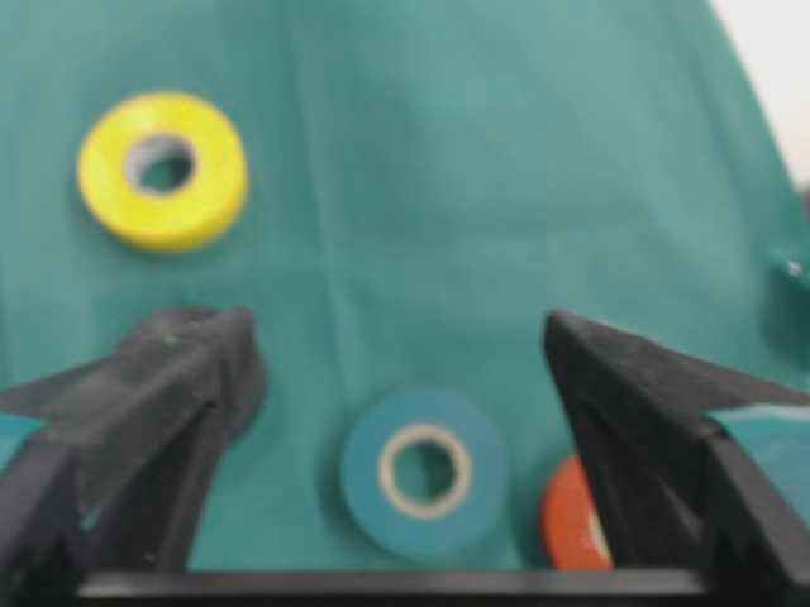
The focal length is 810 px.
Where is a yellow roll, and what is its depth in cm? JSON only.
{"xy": [153, 127], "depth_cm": 39.0}
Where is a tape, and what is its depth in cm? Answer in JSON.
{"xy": [420, 530], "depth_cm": 34.1}
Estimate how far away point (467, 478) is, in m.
0.35
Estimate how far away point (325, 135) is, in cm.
41.3
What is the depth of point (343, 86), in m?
0.42
